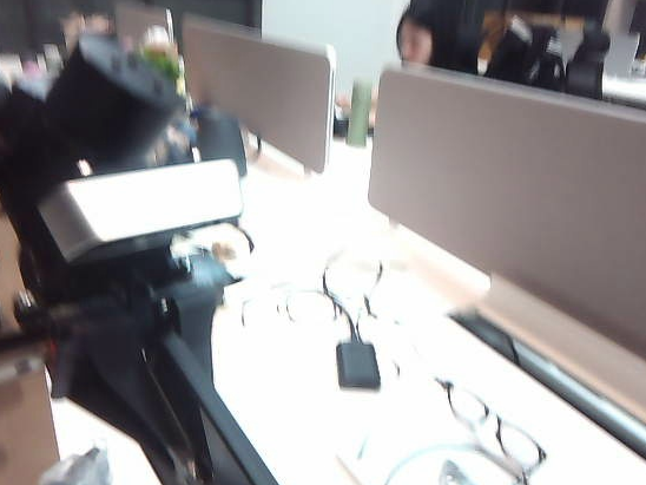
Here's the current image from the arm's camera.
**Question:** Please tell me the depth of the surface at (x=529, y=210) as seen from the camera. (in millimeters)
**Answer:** Roughly 841 millimeters

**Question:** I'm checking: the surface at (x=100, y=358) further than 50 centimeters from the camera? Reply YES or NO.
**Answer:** NO

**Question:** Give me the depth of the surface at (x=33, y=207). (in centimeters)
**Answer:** Roughly 26.9 centimeters

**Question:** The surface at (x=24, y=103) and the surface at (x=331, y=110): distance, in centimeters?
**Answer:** Roughly 111.2 centimeters

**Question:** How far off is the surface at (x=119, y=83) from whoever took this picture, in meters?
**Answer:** Roughly 0.249 meters

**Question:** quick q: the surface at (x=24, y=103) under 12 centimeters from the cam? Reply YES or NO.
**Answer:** NO

